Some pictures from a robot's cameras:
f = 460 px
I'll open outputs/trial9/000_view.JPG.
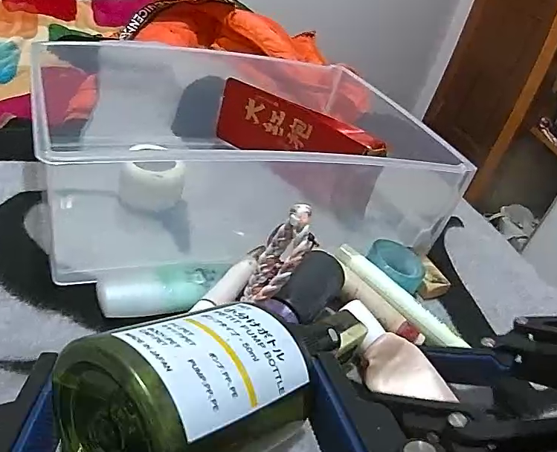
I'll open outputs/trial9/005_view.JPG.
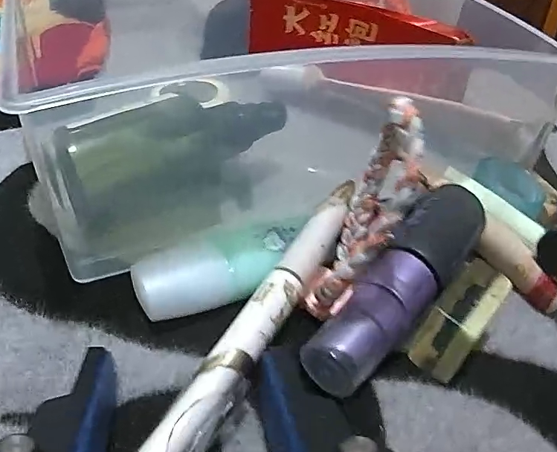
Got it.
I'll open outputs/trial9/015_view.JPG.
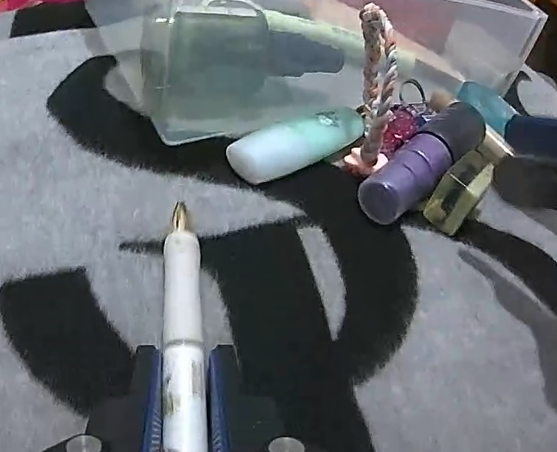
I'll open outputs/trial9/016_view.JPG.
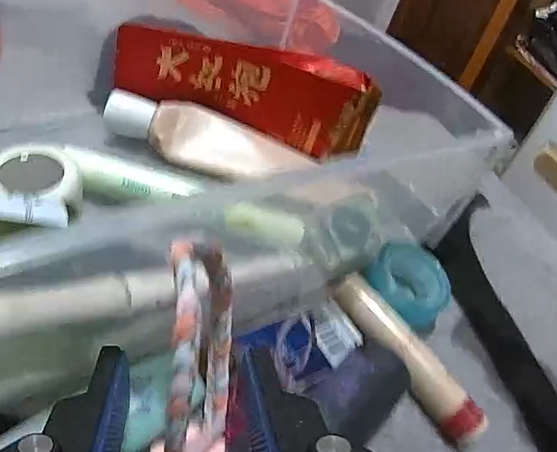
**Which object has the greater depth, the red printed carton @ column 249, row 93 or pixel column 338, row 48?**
pixel column 338, row 48

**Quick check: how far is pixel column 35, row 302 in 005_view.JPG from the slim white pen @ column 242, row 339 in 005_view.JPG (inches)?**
2.9 inches

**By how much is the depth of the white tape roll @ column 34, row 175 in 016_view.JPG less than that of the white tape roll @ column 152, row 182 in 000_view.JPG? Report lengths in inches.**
1.3 inches

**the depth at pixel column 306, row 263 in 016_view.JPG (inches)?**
6.1 inches

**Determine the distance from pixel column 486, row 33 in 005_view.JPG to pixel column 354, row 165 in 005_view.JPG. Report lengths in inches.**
6.2 inches

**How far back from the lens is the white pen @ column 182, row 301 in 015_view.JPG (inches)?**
4.9 inches

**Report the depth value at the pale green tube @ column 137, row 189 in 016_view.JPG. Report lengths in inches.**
7.1 inches

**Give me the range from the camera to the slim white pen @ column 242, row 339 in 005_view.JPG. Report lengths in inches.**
4.7 inches

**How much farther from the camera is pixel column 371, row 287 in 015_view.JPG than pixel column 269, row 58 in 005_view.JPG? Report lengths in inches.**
1.4 inches

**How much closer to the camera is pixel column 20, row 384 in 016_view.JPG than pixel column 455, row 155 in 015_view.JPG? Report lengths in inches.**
3.3 inches

